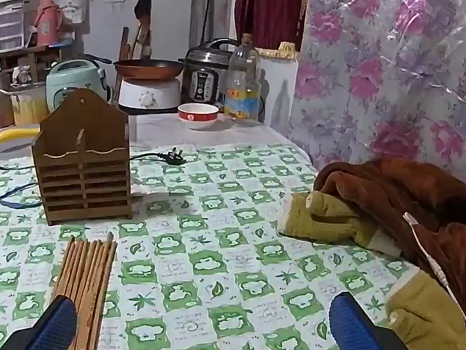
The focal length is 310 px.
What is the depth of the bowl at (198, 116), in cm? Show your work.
Physical span ~ 10.9 cm
Edge pixels: (179, 116), (217, 116)
Span in pixels = 217 - 179 = 38 px
Depth = focal length * physical span / span in pixels = 310 * 10.9 / 38 = 88.9 cm
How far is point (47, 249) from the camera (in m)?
0.401
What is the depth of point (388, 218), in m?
0.382
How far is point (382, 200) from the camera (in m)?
0.385
